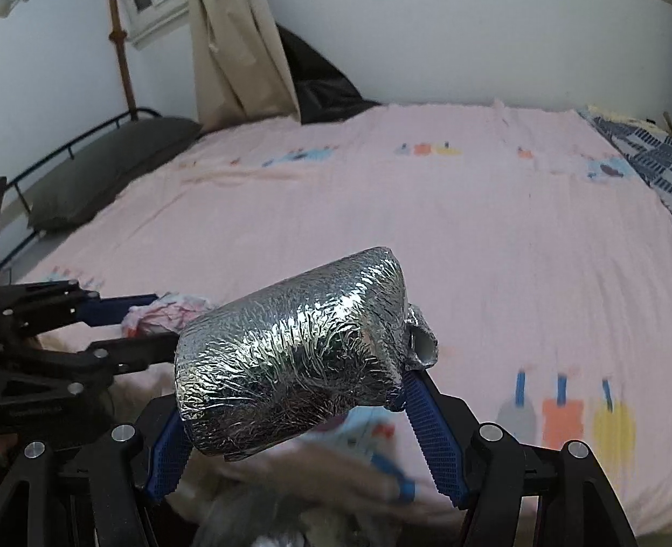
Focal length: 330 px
Input: whether the point at (429, 234) is farther from the viewer than the point at (563, 154)
Output: no
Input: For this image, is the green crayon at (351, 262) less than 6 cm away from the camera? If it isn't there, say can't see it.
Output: can't see it
Input: What distance separates the foil-wrapped roll at (292, 349) from the camera (cm)? If it isn't there, say can't see it.
Output: Somewhere near 8.7 cm.
